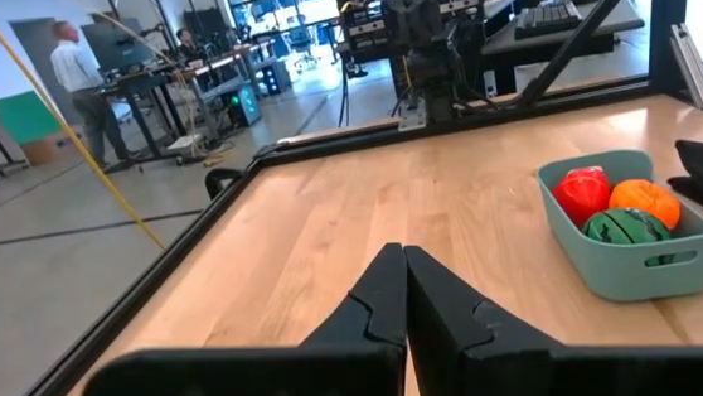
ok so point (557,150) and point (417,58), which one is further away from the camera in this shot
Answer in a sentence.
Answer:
Given point (557,150) and point (417,58), the farther one from the lens is point (417,58).
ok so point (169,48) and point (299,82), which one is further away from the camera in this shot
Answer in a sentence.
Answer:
Given point (169,48) and point (299,82), the farther one from the lens is point (299,82).
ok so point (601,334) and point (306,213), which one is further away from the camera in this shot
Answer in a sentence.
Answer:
Given point (601,334) and point (306,213), the farther one from the lens is point (306,213).
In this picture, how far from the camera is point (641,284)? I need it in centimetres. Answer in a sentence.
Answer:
The range from the camera to point (641,284) is 28.2 centimeters.
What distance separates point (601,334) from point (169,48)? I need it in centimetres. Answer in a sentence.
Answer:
From point (601,334) to point (169,48) it is 438.2 centimeters.
